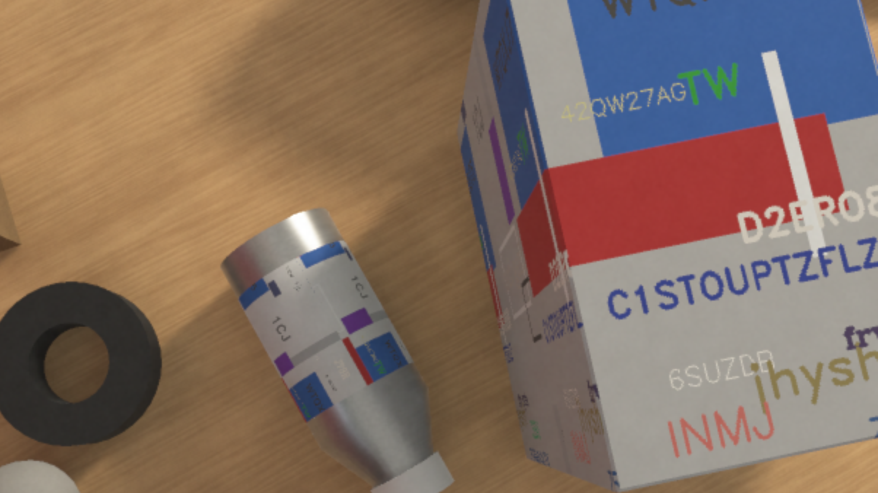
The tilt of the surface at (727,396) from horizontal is 0 deg.
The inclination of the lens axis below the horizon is 81 deg.
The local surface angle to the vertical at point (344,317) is 67 deg.
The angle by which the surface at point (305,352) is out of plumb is 66 deg.
